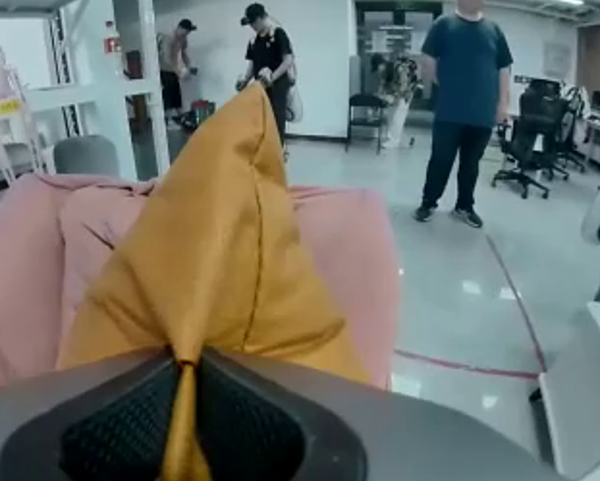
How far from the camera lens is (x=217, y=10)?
3605 millimetres

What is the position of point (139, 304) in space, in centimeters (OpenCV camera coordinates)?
(-6.4, 2.8, 10.8)

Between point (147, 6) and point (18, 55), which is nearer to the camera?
point (147, 6)

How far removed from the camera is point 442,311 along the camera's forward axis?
152.3 cm

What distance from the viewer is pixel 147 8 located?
0.741m

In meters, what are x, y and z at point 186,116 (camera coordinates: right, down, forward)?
(-1.655, -1.899, 3.953)

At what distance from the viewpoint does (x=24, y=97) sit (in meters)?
0.427

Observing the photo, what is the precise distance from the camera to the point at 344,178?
10.238 feet

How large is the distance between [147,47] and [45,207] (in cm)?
78.4

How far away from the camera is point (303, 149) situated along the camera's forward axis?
4.127 meters

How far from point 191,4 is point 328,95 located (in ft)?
8.740

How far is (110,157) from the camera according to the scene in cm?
100.9

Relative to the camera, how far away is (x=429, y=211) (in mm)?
2358

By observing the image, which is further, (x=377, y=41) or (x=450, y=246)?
(x=377, y=41)

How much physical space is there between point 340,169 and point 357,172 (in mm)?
219

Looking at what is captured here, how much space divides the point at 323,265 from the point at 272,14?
4631 millimetres

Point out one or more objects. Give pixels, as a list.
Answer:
- orange cloth [224, 240]

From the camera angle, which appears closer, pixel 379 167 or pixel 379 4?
pixel 379 167
